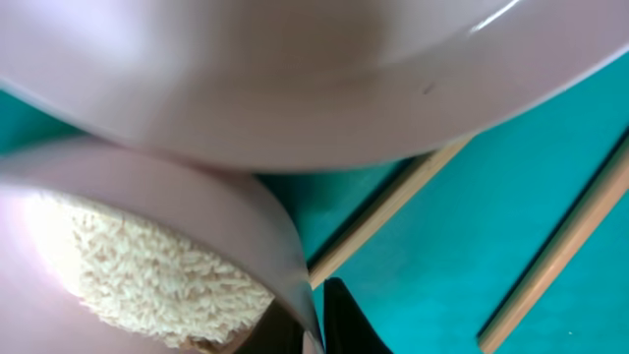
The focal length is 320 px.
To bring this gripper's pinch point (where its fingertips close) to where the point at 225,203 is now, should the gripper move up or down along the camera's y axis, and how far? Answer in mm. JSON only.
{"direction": "up", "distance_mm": 27}

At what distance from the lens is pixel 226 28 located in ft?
0.25

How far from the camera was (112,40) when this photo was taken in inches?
3.17

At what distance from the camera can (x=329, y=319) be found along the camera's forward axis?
0.240 ft

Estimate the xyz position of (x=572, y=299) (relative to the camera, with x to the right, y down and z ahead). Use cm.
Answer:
(10.8, 5.1, 13.3)

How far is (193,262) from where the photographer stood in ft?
0.35

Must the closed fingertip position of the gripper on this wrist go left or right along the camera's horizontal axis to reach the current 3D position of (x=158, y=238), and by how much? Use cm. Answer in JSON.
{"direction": "left", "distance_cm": 5.0}

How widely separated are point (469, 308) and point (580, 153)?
79 mm

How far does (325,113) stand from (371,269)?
7.2cm

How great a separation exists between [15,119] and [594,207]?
7.33 inches

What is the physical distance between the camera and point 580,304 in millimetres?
135

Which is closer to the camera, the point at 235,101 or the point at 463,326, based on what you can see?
the point at 235,101

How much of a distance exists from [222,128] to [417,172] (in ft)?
0.19

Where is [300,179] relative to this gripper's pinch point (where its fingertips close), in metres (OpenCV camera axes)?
(-0.004, -0.033, 0.010)

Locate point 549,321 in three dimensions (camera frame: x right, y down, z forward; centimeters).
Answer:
(10.5, 6.4, 14.2)

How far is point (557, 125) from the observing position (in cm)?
9.1

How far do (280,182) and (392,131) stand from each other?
0.04 m

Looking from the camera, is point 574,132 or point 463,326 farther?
point 463,326

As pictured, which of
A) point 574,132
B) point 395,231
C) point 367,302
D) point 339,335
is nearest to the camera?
point 339,335

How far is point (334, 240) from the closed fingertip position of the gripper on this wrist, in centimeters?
2.7

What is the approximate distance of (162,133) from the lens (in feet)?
0.27

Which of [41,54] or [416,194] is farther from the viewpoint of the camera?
[416,194]

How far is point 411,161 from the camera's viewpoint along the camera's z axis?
0.10m

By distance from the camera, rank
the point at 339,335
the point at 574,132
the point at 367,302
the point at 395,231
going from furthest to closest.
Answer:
the point at 367,302
the point at 395,231
the point at 574,132
the point at 339,335

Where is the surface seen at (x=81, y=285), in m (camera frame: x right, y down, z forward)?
(-0.086, 0.040, 0.116)

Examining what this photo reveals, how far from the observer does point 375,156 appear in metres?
0.08
